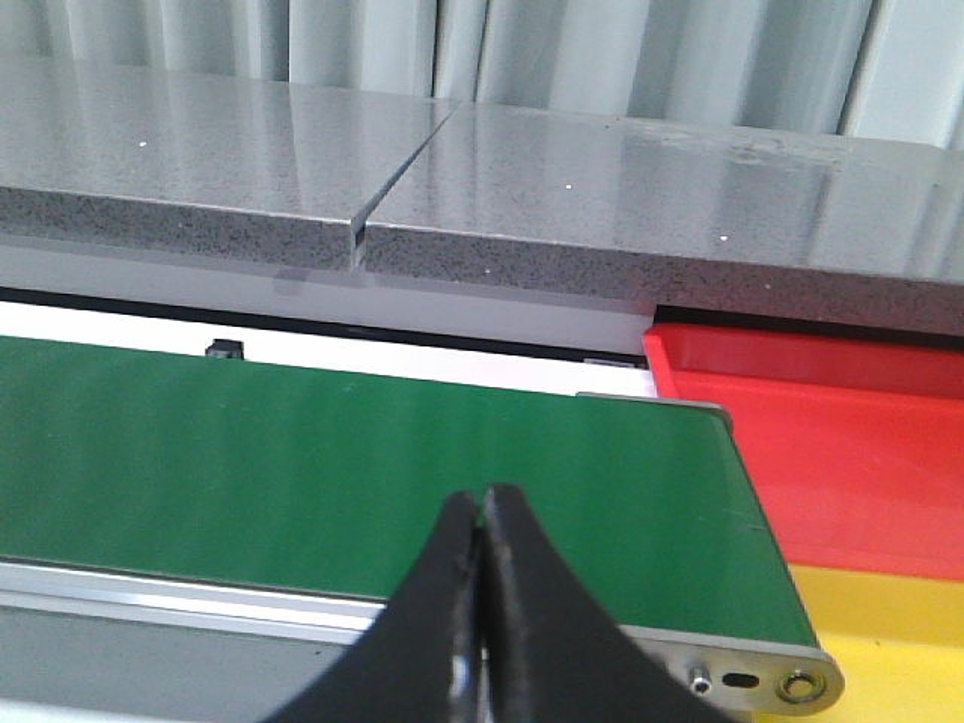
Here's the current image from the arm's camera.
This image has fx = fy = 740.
Suppose another picture is butted against this photo's left edge. Is the red tray at [848, 428] nearer that shared border than the opposite edge?
(A) yes (B) no
B
Turning the image 90 degrees counterclockwise, in which half would the red tray at [848, 428] land, bottom or top?
(A) top (B) bottom
A
